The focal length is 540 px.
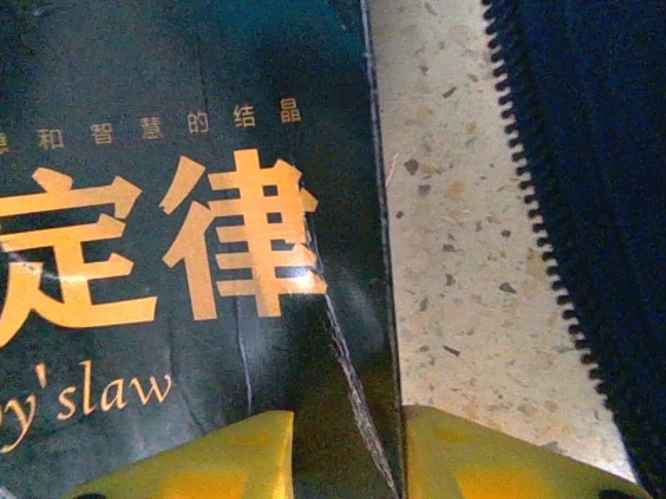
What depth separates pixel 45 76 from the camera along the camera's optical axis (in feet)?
0.283

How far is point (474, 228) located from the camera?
91 mm

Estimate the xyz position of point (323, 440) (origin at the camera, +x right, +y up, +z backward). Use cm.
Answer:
(-0.2, -3.1, -8.8)

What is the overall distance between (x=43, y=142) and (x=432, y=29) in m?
0.066

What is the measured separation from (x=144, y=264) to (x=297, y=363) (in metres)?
0.030

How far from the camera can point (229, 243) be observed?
0.284 feet

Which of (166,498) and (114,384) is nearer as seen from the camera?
(166,498)

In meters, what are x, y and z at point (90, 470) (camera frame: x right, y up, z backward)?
(-0.042, -0.038, -0.095)

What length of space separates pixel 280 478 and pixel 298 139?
4.7cm

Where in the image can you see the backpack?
[643,173]

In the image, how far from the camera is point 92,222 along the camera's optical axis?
8.9 cm

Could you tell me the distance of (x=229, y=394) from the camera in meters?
0.091

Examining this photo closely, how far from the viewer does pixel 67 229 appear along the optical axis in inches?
3.50

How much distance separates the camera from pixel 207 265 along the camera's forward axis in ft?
0.290

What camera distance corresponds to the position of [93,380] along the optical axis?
9.2 cm

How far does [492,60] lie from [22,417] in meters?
0.096
